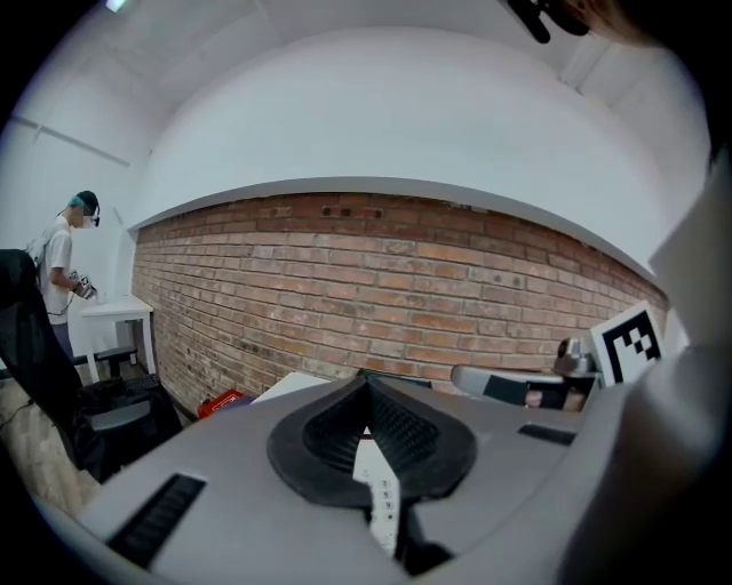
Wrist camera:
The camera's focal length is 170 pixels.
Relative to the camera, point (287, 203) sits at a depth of 63.9 cm.
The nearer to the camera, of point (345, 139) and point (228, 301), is point (345, 139).
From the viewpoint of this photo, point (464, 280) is 54.3 cm away.
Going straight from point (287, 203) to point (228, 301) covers 52.0 cm.
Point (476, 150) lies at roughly 39.5 cm from the camera.
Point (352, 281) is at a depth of 59.7 cm.
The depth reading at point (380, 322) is 58.2 cm.
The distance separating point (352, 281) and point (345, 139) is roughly 48.6 cm.
